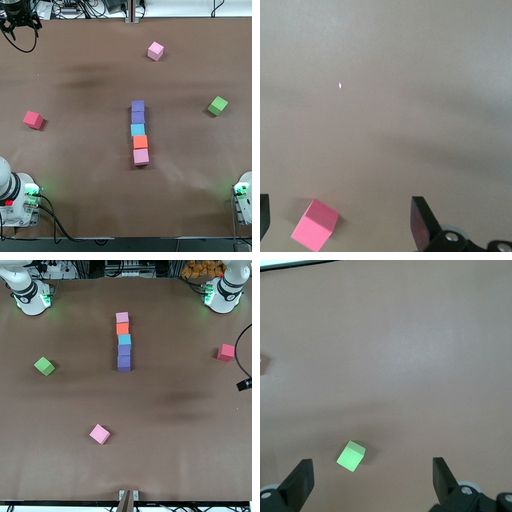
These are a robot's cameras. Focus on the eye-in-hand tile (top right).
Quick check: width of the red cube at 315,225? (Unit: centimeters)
6.2

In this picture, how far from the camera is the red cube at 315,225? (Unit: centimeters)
44.3

